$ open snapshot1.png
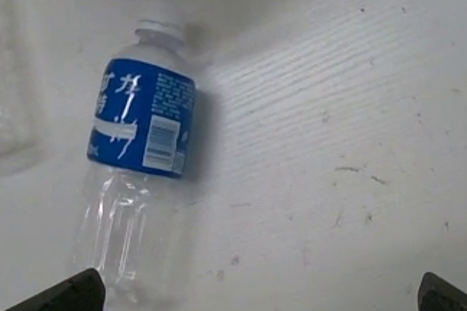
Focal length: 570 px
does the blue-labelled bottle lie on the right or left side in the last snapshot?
left

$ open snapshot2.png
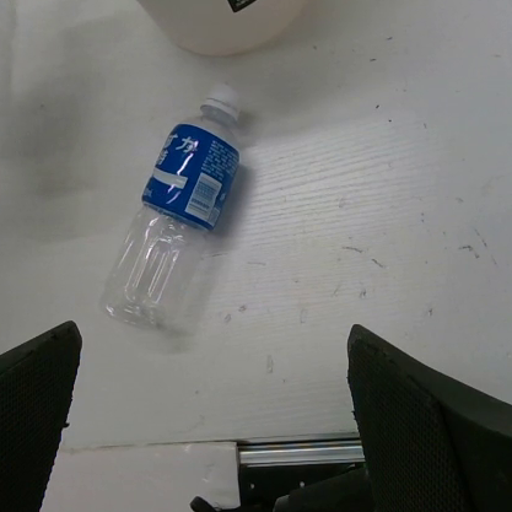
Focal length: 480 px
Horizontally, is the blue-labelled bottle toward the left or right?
left

